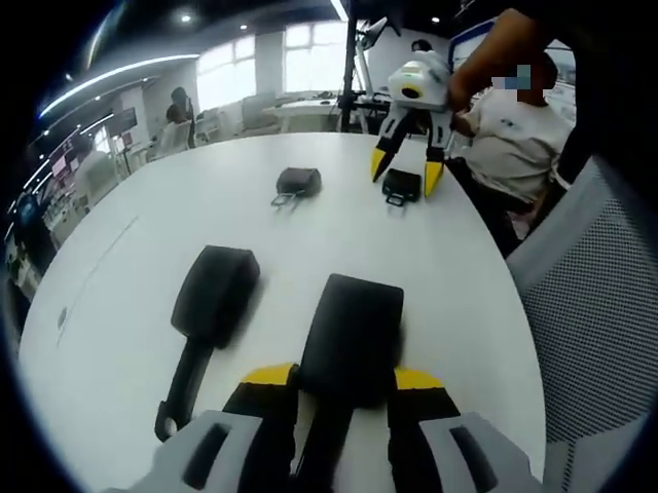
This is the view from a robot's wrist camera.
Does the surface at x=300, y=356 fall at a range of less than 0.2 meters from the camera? yes
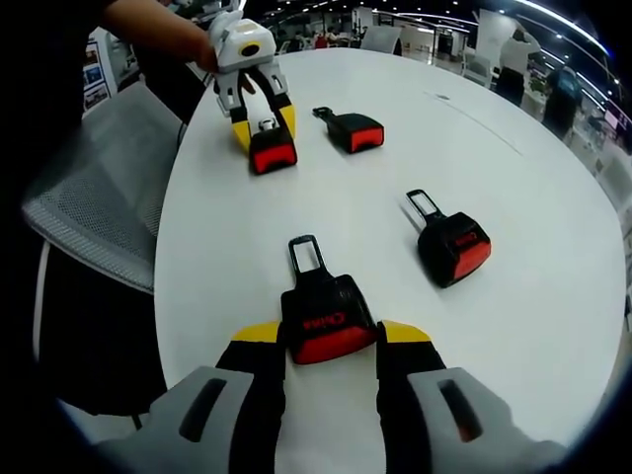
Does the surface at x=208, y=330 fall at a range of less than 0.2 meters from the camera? yes
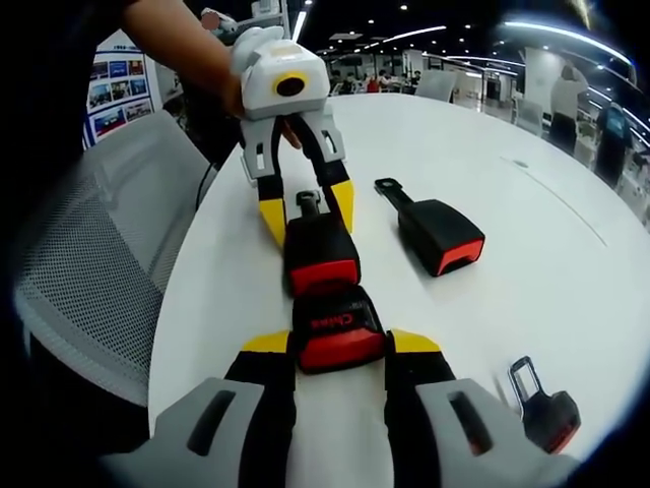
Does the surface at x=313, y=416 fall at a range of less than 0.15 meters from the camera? yes
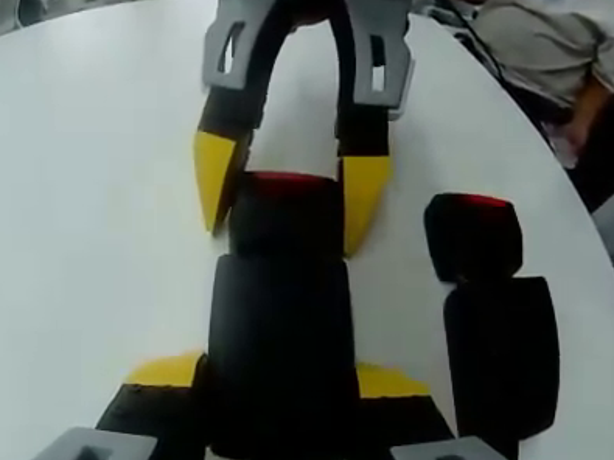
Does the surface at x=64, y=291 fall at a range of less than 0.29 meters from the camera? yes
